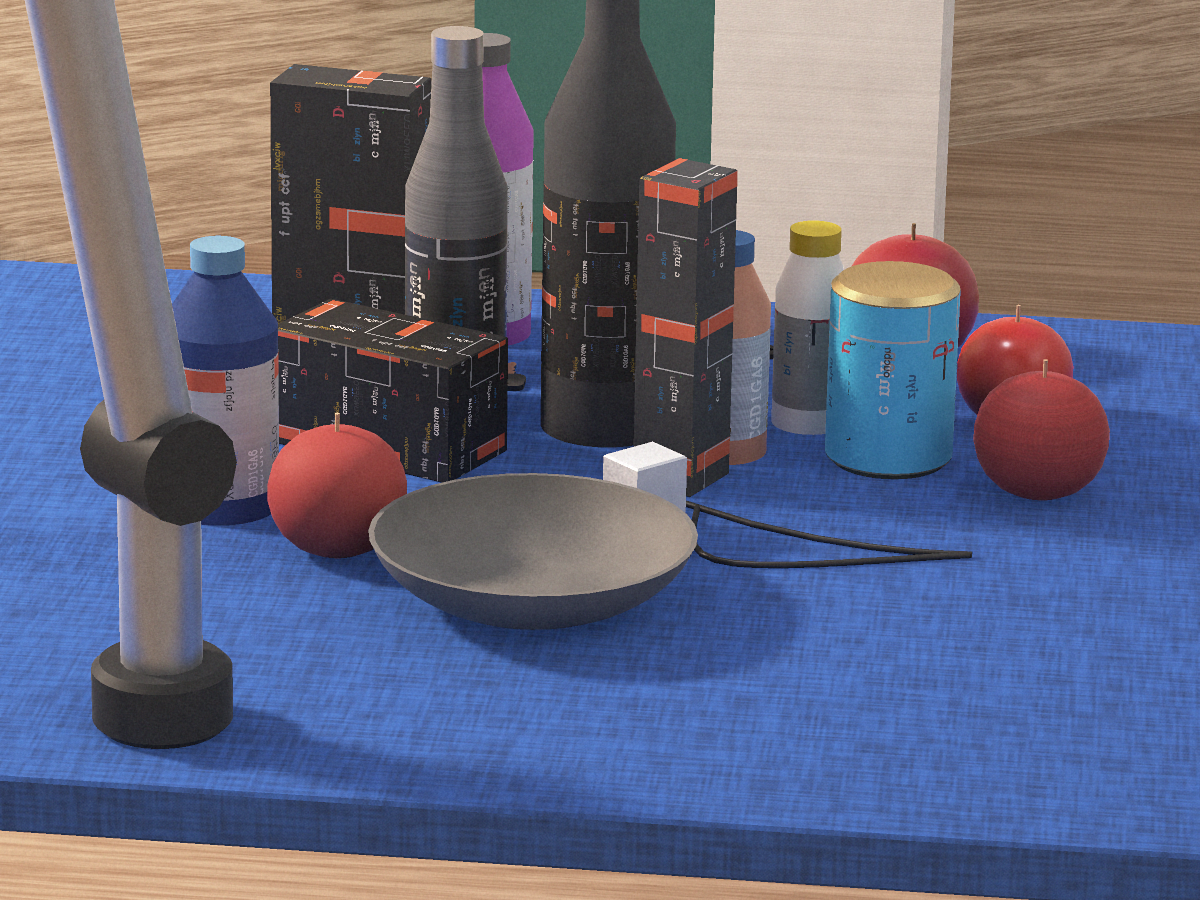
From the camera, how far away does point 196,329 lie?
253.3cm

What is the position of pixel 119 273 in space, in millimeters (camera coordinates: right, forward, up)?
(-229, 2199, 84)

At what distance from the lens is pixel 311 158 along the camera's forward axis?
9.060 feet

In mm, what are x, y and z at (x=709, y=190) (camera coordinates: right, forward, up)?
(61, 2565, 144)

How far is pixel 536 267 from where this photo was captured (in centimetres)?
520.0

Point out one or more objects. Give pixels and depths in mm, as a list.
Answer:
- bottle (804, 328): 2695 mm

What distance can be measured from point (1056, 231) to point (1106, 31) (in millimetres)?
455

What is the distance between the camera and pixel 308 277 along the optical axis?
9.150 feet

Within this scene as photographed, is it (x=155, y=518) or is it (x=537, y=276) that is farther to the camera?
(x=537, y=276)

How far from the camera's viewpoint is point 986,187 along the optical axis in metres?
5.533

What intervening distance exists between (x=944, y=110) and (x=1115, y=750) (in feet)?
8.257

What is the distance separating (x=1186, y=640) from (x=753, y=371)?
1.118 ft

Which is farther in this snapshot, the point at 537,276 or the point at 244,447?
the point at 537,276

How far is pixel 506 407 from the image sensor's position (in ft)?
8.769

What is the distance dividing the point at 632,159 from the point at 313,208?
238 millimetres

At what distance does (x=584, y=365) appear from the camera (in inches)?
105.37

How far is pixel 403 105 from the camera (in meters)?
2.733

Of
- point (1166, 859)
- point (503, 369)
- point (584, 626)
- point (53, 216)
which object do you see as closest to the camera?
point (1166, 859)
